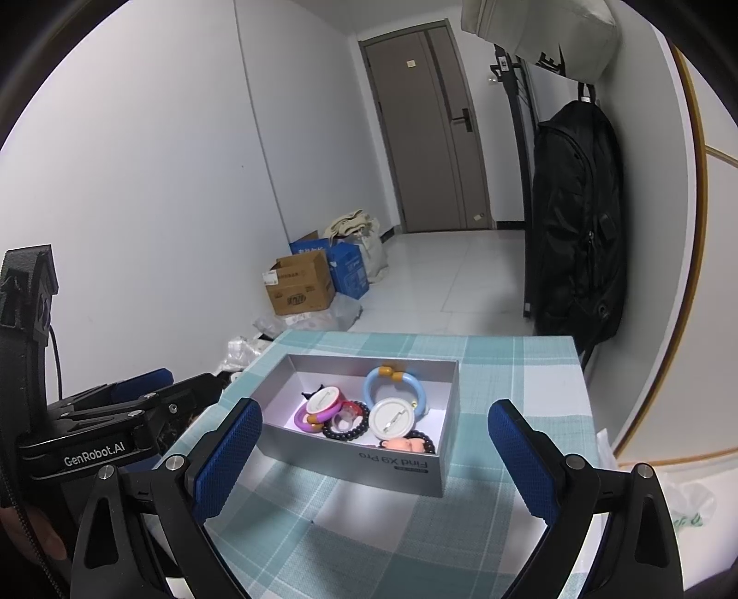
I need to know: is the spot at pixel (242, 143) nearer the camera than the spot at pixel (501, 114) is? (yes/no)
Yes
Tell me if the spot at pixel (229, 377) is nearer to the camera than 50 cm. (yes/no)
No
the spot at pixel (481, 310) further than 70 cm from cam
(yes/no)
Yes
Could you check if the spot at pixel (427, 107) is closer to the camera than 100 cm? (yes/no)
No
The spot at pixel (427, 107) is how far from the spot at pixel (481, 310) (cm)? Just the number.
188
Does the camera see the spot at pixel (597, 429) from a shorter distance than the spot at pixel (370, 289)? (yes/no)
Yes
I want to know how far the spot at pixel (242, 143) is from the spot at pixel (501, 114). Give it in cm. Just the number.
192
